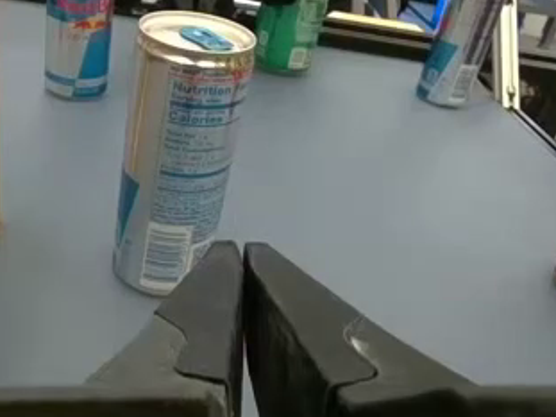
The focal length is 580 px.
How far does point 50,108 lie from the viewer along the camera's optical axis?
42.8 centimetres

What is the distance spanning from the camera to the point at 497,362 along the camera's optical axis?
31.4 centimetres

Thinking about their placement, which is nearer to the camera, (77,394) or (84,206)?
(77,394)

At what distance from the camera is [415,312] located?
1.084ft

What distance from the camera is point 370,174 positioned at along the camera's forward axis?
1.493 ft

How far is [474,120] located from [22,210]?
0.460m

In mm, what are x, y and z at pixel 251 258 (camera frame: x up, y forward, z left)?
(-8, 99, 5)

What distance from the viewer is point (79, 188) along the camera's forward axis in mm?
354

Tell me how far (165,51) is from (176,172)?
0.058 metres

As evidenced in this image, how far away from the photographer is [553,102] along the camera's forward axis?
0.805m

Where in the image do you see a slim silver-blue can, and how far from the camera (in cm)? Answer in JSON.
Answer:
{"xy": [183, 147], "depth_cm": 25.7}

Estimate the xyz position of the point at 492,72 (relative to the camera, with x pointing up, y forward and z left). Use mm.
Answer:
(161, 713, -247)

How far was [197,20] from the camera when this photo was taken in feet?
0.870

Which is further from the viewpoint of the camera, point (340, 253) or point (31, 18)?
point (31, 18)

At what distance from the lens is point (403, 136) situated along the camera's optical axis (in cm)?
53.4

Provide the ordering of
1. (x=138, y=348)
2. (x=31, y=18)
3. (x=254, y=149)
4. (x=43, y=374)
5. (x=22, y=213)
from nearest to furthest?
(x=138, y=348) < (x=43, y=374) < (x=22, y=213) < (x=254, y=149) < (x=31, y=18)

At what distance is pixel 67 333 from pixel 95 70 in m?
0.263

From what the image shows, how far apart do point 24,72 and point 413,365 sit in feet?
1.582
